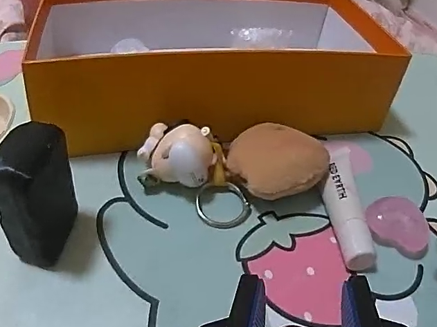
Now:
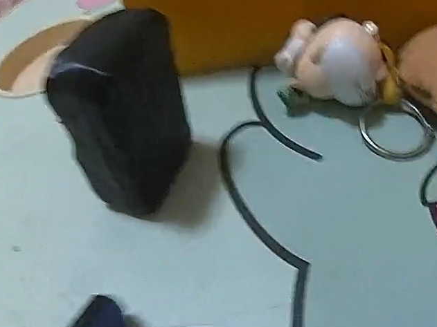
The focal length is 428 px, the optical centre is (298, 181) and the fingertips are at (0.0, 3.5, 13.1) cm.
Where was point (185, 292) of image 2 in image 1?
[75, 322]
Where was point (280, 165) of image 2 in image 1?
[138, 231]
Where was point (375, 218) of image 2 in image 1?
[203, 269]
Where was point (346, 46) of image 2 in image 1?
[185, 147]
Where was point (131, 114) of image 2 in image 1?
[42, 201]
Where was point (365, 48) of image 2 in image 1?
[199, 148]
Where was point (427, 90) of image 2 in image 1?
[244, 177]
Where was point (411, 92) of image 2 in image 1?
[233, 177]
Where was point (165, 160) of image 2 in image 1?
[61, 228]
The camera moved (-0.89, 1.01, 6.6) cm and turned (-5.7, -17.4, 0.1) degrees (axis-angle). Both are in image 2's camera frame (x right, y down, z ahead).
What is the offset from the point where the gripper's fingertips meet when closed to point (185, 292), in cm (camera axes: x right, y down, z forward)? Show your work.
In image 1: (75, 322)
Lens distortion: too large to triangulate
Depth by eye ≈ 11.9 cm
Right of the camera ≈ -3.3 cm
Down from the camera ≈ 3.3 cm
From the fingertips = (right, down, depth) - fingertips = (-3.3, 3.3, 11.9) - (0.0, 3.5, 13.1) = (-3.3, -0.2, -1.2) cm
Would the fingertips close on that exact spot? maybe
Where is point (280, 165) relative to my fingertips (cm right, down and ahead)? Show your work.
In image 1: (138, 231)
Lens distortion: too large to triangulate
Depth by eye ≈ 15.1 cm
Right of the camera = (x - centre x) × depth / focal length = (280 - 298) × 15.1 / 428 = -0.6 cm
Down from the camera = (y - centre y) × depth / focal length = (165 - 181) × 15.1 / 428 = -0.6 cm
From the fingertips = (right, down, depth) - fingertips = (-0.6, -0.6, 15.1) - (0.0, 3.5, 13.1) = (-0.6, -4.1, 2.0) cm
Would the fingertips close on that exact spot? no
